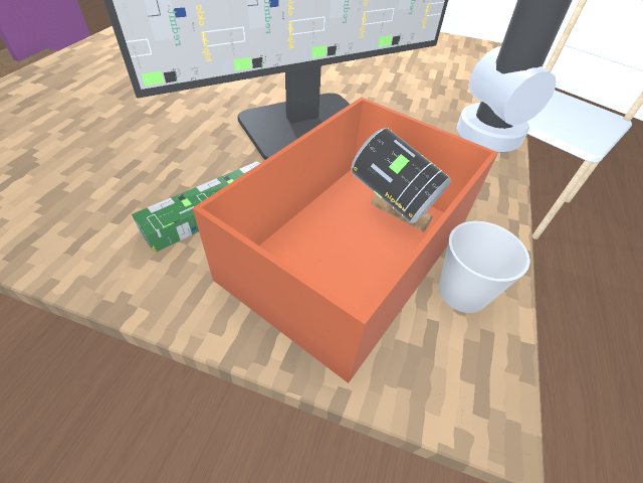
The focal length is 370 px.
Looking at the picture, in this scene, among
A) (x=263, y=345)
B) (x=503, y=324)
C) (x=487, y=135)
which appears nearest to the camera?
(x=263, y=345)

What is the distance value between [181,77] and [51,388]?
114.8 centimetres

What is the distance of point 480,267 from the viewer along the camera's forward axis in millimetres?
455

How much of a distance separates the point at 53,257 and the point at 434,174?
0.479 m

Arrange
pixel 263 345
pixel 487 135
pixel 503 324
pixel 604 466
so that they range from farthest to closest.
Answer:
pixel 604 466 > pixel 487 135 > pixel 503 324 > pixel 263 345

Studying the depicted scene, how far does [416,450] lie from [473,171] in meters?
0.332

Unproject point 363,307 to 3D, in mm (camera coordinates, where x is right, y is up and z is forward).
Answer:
(49, -77, 432)

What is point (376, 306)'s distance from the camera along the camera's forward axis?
0.975 ft

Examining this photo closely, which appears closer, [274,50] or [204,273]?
[204,273]

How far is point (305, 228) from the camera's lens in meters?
0.511

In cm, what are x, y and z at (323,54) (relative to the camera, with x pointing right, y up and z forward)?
(0.2, 30.1, 59.8)

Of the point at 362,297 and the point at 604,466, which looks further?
the point at 604,466

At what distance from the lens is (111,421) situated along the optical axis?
111.3 cm

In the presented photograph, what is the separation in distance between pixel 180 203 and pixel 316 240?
0.609 ft

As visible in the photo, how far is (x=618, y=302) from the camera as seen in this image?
1500 mm

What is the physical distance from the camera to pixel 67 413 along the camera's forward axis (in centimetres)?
112.2

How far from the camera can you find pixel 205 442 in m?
1.089

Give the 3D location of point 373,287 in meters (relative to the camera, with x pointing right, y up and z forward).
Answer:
(0.063, -0.056, 0.452)

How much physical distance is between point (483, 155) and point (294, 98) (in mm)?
337

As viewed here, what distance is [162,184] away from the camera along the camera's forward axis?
0.560 metres

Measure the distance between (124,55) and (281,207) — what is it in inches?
10.86

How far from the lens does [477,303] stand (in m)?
0.414
